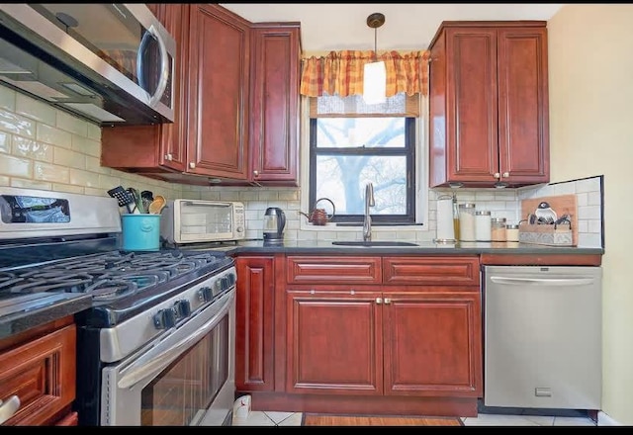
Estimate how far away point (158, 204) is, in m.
1.72
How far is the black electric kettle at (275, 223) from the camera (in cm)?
203.7
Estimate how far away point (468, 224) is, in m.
2.17
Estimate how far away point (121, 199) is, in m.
1.59
